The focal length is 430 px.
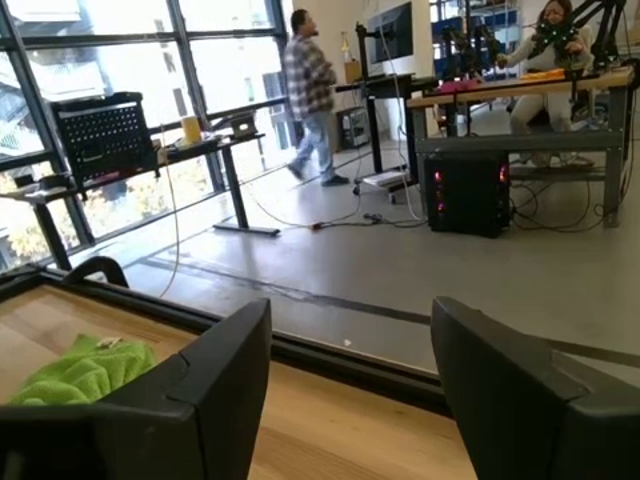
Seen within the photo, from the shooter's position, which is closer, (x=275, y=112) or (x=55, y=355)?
(x=55, y=355)

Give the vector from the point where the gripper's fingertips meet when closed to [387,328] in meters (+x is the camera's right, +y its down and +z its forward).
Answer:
(0.292, 0.378, 1.842)

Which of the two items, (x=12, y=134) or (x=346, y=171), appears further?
(x=346, y=171)

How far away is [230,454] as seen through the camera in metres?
0.07

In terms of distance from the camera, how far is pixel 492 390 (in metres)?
0.08

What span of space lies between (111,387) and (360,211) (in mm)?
3319

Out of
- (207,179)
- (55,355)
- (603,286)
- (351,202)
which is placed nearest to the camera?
(55,355)

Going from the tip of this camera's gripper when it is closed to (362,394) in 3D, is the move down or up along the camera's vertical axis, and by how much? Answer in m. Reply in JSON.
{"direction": "down", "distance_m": 0.102}

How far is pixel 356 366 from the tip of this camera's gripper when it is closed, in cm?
26.1

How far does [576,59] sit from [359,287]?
1.92 metres

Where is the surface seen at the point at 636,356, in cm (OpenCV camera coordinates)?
(115.0, 42.4, 157.5)

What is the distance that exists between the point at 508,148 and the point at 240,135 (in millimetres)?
1801

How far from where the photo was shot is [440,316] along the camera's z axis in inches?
3.98

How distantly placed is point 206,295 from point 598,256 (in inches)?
85.42

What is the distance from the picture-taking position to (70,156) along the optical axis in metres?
2.12

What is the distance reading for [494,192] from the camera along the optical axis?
2770mm

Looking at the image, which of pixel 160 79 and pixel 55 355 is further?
pixel 160 79

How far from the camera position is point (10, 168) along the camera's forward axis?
3.25 m

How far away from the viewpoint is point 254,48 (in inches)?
197.41

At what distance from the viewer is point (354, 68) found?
3559mm

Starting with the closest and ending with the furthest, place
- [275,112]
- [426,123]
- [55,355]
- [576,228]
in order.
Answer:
1. [55,355]
2. [576,228]
3. [426,123]
4. [275,112]

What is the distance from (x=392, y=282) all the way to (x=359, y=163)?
297.4cm

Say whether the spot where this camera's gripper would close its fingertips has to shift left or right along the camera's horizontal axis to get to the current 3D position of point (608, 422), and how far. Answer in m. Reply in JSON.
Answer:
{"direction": "right", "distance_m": 0.026}

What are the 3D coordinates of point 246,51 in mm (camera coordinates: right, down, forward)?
(-844, -2150, 4932)

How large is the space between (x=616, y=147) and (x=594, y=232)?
53.0cm

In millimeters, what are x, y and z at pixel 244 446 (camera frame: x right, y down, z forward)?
(-14, 39, 81)

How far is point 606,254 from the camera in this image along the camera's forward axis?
7.625ft
